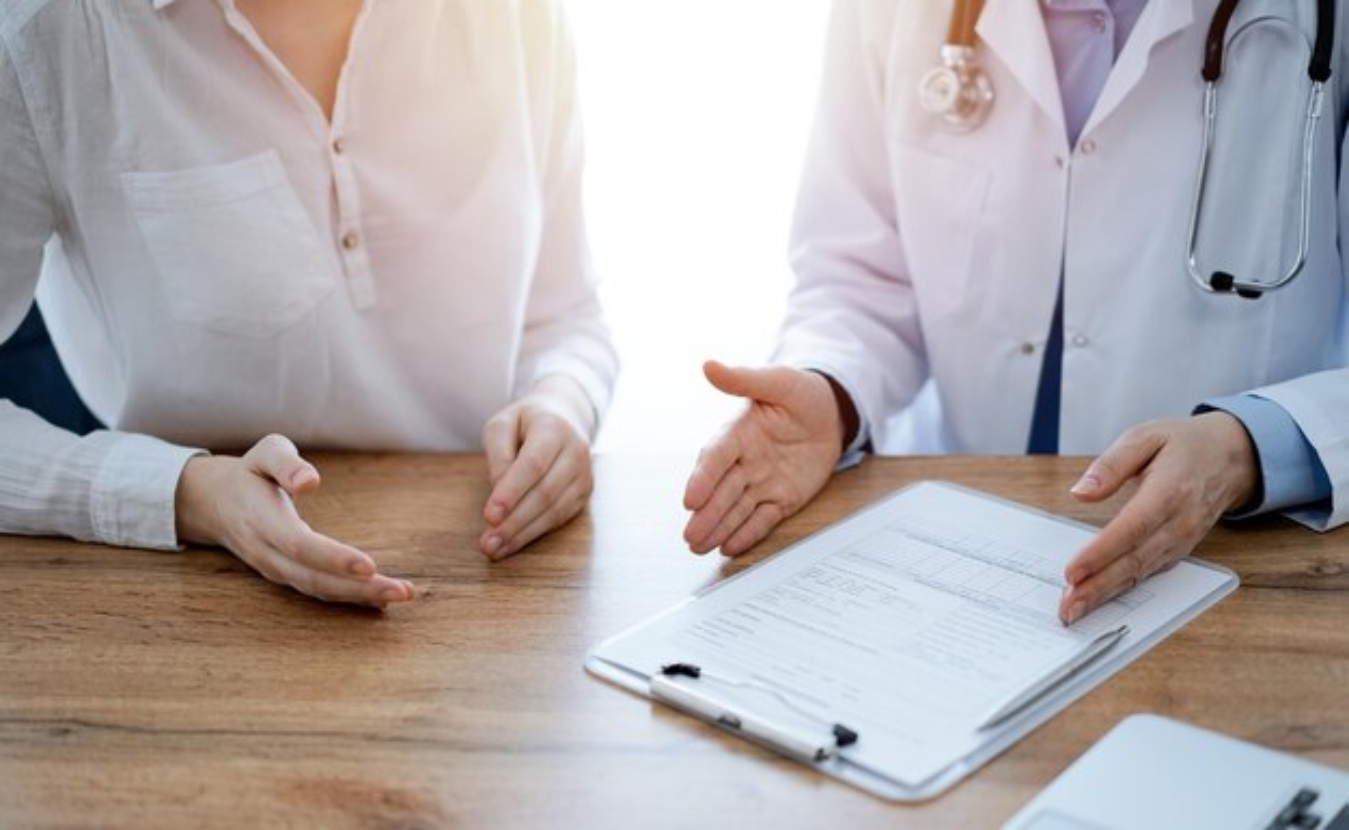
- Now determine: the shirt pocket at [231, 244] or the clipboard, which is farther from the camera?
= shirt pocket
- Relative to the black clipboard clip at [746, 718], how far back does the spot at [102, 214] sit in feet? Number only.
= 1
- The shirt cuff at [1276, 453] — depth in feet? Number only.
= 4
- Figure out whether the spot at [44, 637] or the stethoscope chest piece is nearer the camera.
= spot at [44, 637]
- Find the depth of the spot at [841, 242]. (Unit: feet) Number only.
= 5
